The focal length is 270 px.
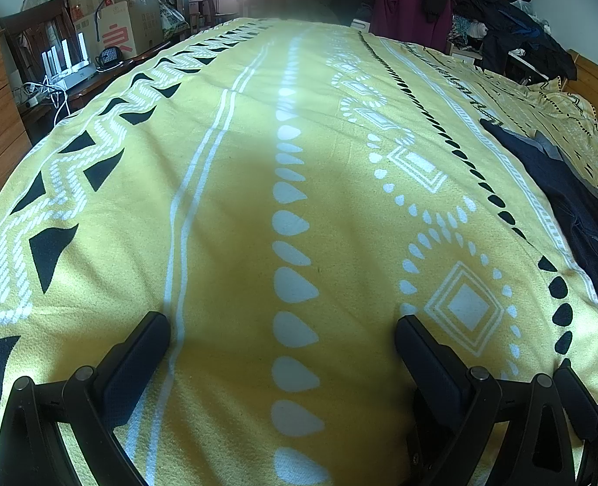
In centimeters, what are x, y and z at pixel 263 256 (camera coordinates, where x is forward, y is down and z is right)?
(11.6, 0.6, -1.5)

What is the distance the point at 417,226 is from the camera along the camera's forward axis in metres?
0.138

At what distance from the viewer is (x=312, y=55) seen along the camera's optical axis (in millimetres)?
369

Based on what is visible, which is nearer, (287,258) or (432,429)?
(432,429)

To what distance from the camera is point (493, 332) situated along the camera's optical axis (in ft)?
0.330

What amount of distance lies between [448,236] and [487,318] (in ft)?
0.166

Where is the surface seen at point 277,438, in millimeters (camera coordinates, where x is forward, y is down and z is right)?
(72, 65, -6)

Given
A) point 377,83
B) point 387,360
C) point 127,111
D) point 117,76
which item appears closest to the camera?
point 387,360

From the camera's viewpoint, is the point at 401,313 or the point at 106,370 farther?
the point at 401,313

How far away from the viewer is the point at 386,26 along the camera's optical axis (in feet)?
3.433

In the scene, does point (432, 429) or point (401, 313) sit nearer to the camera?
point (432, 429)

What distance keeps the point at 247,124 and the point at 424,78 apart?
0.443 meters

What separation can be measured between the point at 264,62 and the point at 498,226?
1.190 ft

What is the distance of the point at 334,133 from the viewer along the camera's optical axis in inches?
7.14

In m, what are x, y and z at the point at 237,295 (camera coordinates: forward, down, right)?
(0.103, 0.021, -0.024)

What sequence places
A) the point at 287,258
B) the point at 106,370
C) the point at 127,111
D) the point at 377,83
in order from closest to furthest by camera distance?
the point at 106,370
the point at 287,258
the point at 127,111
the point at 377,83

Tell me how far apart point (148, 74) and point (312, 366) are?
383mm

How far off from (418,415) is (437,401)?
0.019m

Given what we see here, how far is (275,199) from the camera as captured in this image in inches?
5.46

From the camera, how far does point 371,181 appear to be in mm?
159

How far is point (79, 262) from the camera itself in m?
0.099

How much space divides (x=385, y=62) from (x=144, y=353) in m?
0.609

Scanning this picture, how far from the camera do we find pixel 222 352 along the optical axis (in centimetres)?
8.9
